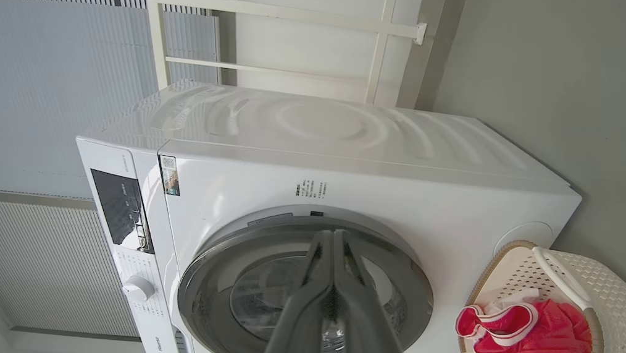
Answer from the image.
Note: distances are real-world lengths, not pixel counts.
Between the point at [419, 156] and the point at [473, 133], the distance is 23.9 cm.
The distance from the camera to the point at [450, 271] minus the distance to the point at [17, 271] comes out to -103.0 cm.
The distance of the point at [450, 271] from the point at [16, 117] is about 167.6 cm.
